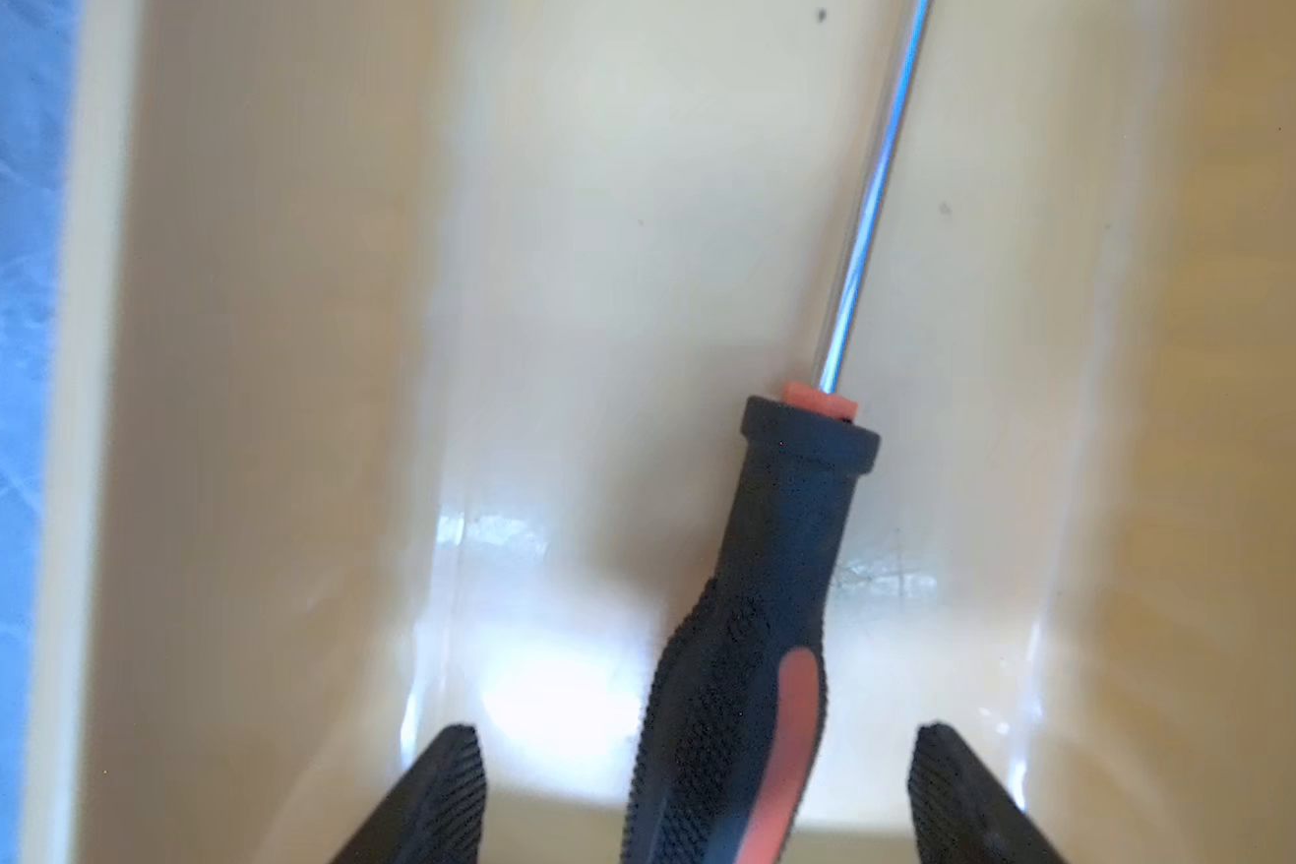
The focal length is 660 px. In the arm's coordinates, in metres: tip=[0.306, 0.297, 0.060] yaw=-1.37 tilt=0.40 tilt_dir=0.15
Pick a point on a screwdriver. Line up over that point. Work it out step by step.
Screwdriver: pixel (735, 702)
Spot straight below the gripper: (704, 691)
Gap right in the image: about 0.006 m
Gap up in the image: about -0.001 m
Image right, in the arm's axes = (cos(yaw), sin(yaw)) = (cos(-1.37), sin(-1.37)) = (0.199, -0.980)
Image up, in the arm's axes = (-sin(yaw), cos(yaw)) = (0.980, 0.199)
Move = gap right * image right + gap up * image up = 0.006 * (0.199, -0.980) + (-0.001) * (0.980, 0.199) = (0.000, -0.006) m
Target = tip + move = (0.306, 0.297) + (0.000, -0.006) = (0.306, 0.291) m
Distance to move = sqrt(0.000^2 + (-0.006)^2) = 0.006 m
Lined up to begin with (within 0.02 m)? 0.006 < 0.02, so yes
